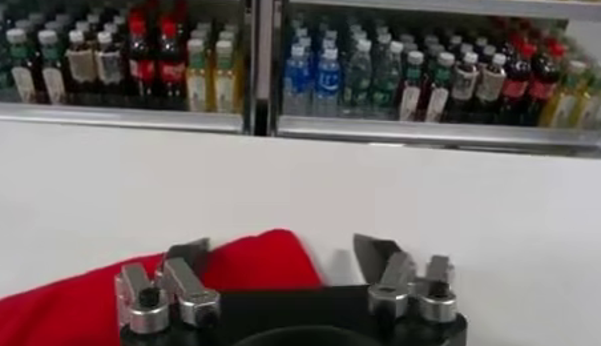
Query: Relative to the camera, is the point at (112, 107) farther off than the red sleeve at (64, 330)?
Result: Yep.
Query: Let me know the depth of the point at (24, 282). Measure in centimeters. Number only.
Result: 19.2
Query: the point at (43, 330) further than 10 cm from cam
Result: Yep.
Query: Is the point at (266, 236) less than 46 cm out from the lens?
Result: Yep.
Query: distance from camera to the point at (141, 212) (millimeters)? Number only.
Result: 236
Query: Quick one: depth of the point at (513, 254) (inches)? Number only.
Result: 9.1
